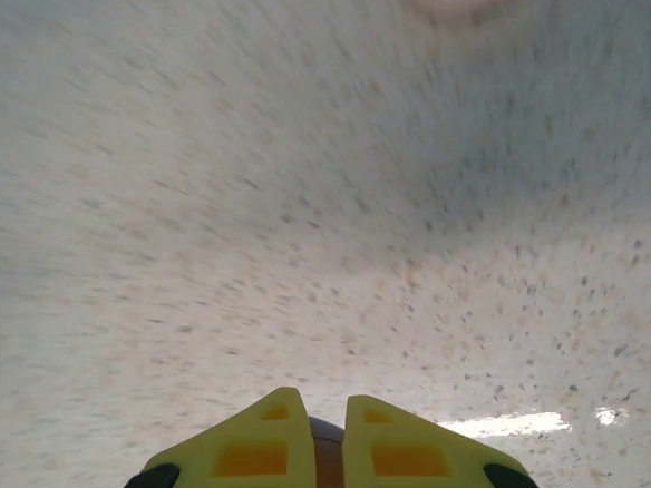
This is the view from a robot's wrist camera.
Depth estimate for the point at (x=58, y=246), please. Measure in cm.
21.0 cm or so.
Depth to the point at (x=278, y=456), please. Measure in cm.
Close to 7.0 cm.
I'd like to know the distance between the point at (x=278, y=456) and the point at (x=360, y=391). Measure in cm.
It's about 11.4 cm.
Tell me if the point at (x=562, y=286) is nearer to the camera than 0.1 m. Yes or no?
no
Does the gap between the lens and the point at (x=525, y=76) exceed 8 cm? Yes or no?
yes
